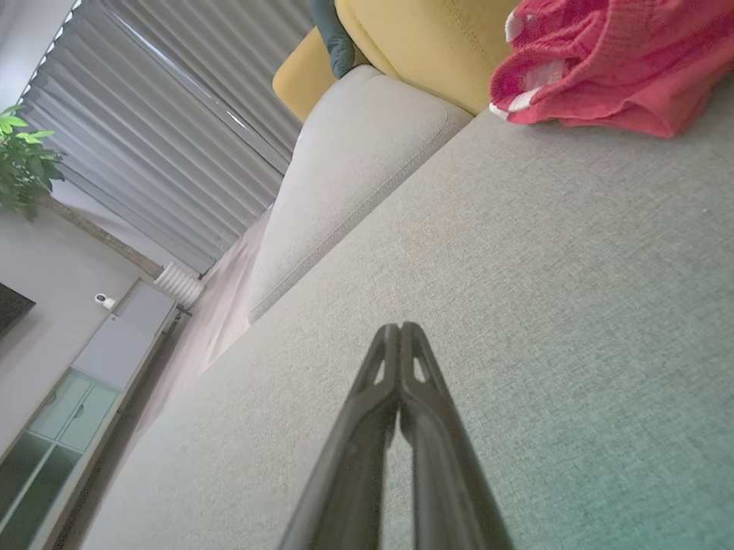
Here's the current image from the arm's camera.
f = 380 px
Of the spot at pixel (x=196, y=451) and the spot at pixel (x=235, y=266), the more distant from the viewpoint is the spot at pixel (x=235, y=266).
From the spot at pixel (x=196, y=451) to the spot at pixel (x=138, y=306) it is 297cm.
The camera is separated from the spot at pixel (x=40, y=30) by 312cm.
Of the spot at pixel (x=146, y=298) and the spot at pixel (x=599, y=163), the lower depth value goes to the spot at pixel (x=599, y=163).
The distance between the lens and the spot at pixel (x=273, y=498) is 23cm.
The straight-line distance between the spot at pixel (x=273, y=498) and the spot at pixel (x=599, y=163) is 27cm.
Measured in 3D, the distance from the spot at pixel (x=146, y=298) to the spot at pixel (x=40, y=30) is 228cm.
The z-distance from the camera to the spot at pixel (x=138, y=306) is 289cm.
